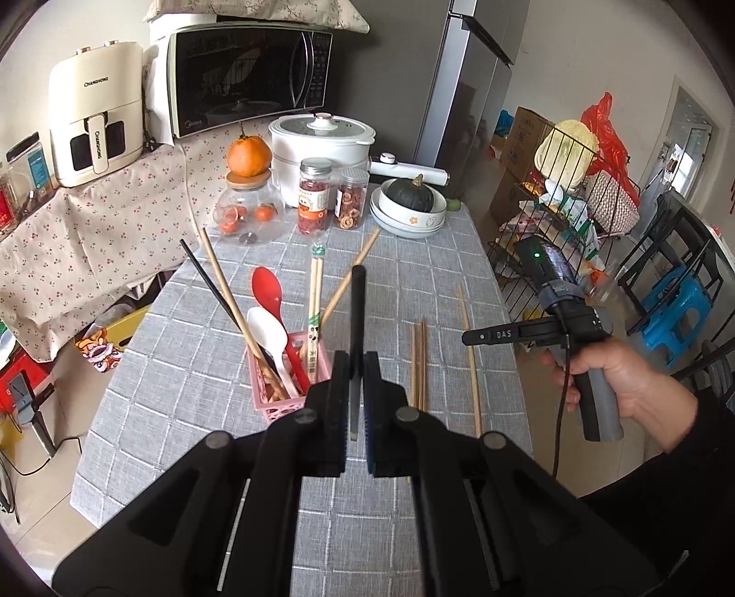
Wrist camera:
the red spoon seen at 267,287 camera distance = 25.1 cm
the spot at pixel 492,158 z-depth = 227.3 cm
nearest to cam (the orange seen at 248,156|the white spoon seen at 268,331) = the white spoon
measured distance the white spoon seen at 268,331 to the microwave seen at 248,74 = 58.9 cm
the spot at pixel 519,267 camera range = 65.2 cm
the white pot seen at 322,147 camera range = 48.3 cm
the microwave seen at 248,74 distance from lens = 46.8 cm
